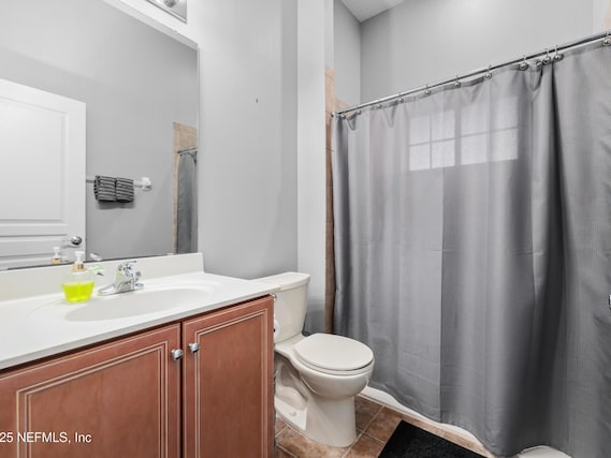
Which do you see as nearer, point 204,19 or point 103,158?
point 103,158

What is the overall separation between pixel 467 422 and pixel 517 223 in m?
1.03

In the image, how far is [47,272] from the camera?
3.48 ft

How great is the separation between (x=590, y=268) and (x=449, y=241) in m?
0.55

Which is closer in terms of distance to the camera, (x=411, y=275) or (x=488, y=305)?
(x=488, y=305)

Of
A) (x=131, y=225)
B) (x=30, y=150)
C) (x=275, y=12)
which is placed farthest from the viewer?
(x=275, y=12)

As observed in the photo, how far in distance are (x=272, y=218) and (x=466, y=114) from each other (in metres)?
1.24

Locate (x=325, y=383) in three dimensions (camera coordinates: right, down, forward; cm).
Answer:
(10, 70, 129)

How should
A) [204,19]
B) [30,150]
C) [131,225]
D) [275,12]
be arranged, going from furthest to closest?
[275,12]
[204,19]
[131,225]
[30,150]

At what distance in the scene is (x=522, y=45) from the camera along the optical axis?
167 cm

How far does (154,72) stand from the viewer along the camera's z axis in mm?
1381

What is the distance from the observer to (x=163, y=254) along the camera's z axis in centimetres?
139

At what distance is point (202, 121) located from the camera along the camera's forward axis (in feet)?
5.06

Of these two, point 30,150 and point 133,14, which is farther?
point 133,14

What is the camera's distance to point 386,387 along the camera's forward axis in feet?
5.65

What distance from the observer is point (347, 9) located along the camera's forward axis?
2218mm

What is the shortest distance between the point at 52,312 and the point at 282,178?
134cm

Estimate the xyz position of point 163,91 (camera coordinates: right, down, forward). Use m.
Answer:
(-0.68, -0.67, 1.42)

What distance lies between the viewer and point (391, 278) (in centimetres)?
170

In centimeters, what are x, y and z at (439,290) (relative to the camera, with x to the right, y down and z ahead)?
(72, 33, 149)

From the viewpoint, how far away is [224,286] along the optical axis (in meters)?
1.19

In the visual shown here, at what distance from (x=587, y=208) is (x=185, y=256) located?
71.4 inches

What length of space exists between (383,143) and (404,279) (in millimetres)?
827
